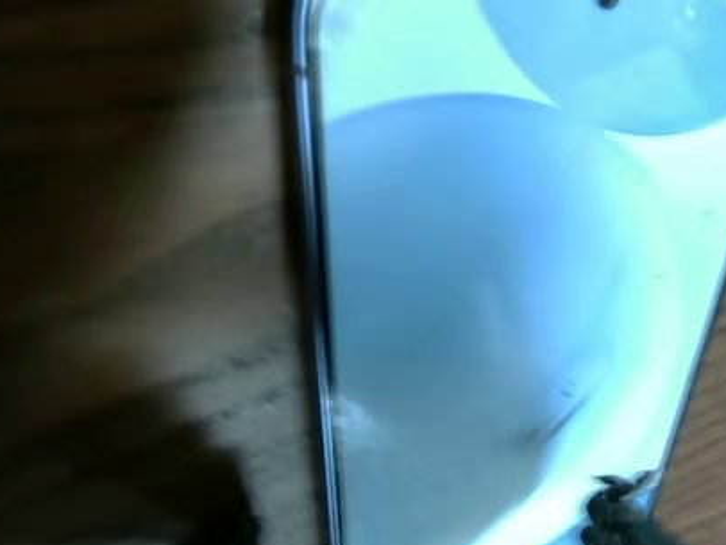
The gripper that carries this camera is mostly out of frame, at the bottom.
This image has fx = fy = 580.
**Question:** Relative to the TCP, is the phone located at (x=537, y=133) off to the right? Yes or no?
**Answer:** yes

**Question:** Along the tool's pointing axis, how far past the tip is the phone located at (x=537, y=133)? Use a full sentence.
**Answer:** The fingertips would come level with the phone located at (x=537, y=133) after a forward move of 0.6cm.

